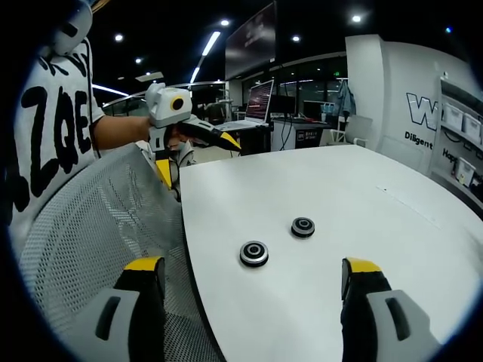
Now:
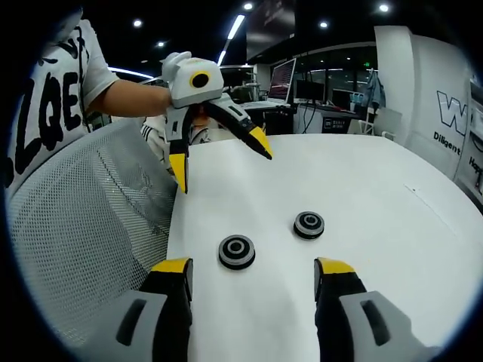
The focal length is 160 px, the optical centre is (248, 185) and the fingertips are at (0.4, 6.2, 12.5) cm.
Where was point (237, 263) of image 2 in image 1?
[256, 262]
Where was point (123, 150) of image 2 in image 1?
[135, 173]
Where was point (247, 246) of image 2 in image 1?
[263, 249]
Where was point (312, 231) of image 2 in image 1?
[306, 231]
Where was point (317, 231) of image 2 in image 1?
[309, 230]
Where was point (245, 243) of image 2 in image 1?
[260, 246]
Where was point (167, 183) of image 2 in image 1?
[173, 205]
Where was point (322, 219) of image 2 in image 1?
[312, 222]
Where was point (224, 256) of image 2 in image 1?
[245, 257]
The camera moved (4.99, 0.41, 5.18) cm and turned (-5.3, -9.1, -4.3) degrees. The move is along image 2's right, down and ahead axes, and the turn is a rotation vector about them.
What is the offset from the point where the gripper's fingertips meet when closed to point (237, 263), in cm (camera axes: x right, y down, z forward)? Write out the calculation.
Match in image 1: (256, 262)
Lens distortion: small
Corrected for the turn = (256, 262) rotated by (5.3, 9.1, 4.3) degrees = (276, 247)
Disparity in x = 276 - 237 = 39 px
Pixels from centre = 276 - 248 = 28 px
Depth = (focal length * move right - pixels from centre * move ahead) / disparity = (160 * 4.99 - 28 * 5.18) / 39 = (798.4 - 145.04) / 39 = 653.36 / 39 = 16.8 cm
Right of the camera ≈ -1.2 cm
Down from the camera ≈ 9.0 cm
From the fingertips = (right, down, depth) - fingertips = (-1.2, 9.0, 16.8) - (0.4, 6.2, 12.5) = (-1.6, 2.8, 4.3) cm
Between the fingers? no
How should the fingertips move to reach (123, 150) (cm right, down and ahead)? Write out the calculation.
Match in image 1: (135, 173)
Lens distortion: too large to triangulate
Depth by eye ≈ 20.4 cm
Right of the camera ≈ -20.9 cm
Down from the camera ≈ -5.8 cm
From the fingertips = (right, down, depth) - fingertips = (-20.9, -5.8, 20.4) - (0.4, 6.2, 12.5) = (-21.3, -12.0, 7.9) cm
Between the fingers? no
